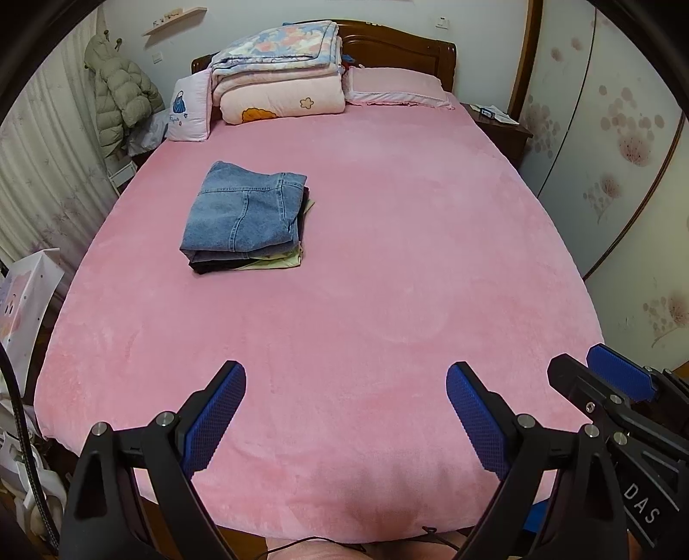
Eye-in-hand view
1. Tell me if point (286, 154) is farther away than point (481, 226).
yes
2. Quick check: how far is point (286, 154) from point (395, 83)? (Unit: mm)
894 mm
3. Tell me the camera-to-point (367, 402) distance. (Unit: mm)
411 mm
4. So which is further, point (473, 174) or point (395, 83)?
point (395, 83)
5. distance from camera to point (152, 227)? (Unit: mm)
688 mm
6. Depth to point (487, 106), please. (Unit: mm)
1431 mm
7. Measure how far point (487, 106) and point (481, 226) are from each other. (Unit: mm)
1616 mm
